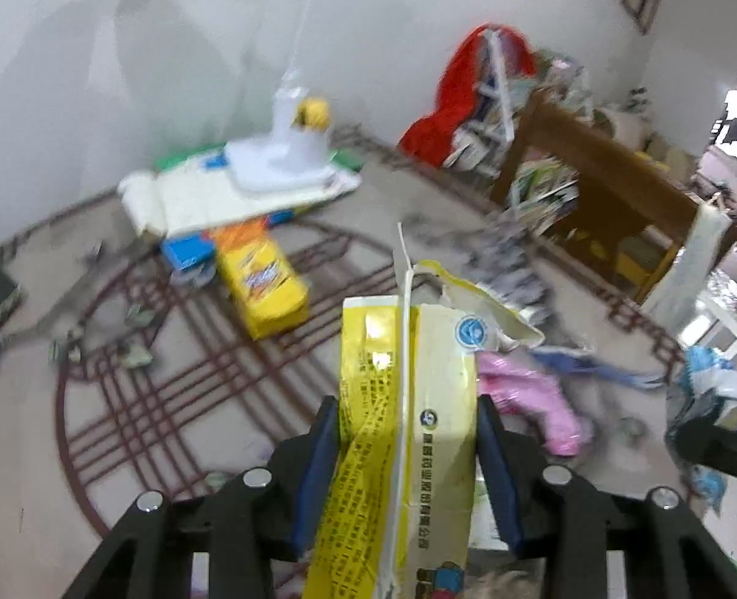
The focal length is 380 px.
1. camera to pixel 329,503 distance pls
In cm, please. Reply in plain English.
The z-distance from the camera to pixel 329,503 is 10.4 centimeters.
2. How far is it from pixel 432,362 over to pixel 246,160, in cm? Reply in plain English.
Measured point to point, pixel 432,362 and pixel 246,160 are 50.2 centimeters apart.
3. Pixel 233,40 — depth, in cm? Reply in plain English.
Pixel 233,40 appears at a camera distance of 49.5 centimeters.
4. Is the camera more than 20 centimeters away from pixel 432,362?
nope
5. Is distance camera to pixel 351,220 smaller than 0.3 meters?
nope
